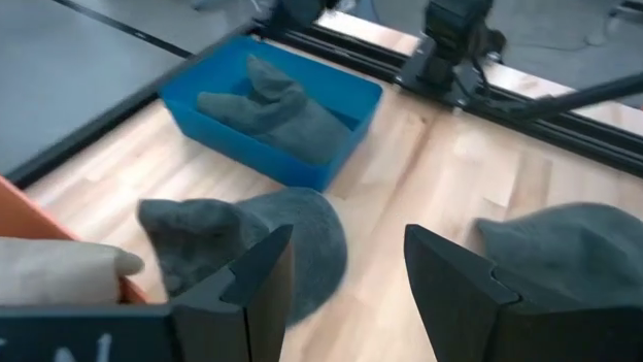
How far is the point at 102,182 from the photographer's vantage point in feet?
1.370

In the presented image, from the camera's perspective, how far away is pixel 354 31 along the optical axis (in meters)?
0.699

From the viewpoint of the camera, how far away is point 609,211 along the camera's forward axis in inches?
15.51

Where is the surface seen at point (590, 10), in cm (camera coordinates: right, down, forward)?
(257.7, -162.5, 317.4)

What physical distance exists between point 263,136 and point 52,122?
192.2 cm

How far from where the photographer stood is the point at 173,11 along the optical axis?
2585mm

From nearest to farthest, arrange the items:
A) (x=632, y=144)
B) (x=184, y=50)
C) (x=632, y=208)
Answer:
1. (x=632, y=208)
2. (x=632, y=144)
3. (x=184, y=50)

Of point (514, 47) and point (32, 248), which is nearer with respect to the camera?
point (32, 248)

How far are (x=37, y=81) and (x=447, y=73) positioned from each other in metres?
2.383

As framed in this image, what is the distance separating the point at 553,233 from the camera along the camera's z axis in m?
0.363

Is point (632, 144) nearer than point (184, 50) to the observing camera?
Yes

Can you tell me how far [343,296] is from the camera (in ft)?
1.140

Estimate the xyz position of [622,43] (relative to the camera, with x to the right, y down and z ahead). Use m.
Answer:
(2.537, -1.152, 2.794)

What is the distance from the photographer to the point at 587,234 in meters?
0.355

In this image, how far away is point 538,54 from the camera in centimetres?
259.8

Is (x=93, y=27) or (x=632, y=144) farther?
(x=93, y=27)

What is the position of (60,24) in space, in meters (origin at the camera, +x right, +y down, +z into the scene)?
(-1.868, -1.119, 2.366)

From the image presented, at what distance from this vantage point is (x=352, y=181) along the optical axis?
1.470 feet

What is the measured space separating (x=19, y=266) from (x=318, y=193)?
27.1cm

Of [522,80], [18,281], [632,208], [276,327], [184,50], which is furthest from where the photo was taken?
[184,50]

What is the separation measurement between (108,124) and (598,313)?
1.816ft

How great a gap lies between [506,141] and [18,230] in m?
0.621

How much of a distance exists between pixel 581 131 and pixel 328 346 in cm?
52.2
